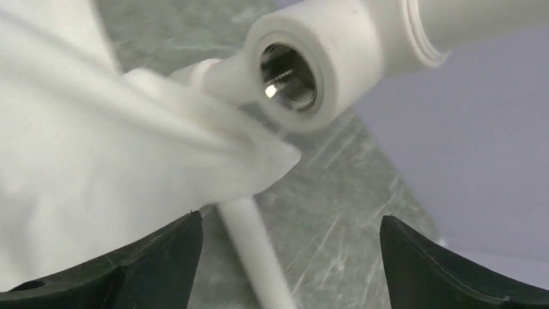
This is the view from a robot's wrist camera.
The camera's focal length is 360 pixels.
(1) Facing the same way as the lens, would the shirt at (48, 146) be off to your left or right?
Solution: left
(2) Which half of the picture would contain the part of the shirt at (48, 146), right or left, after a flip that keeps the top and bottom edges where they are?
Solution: right
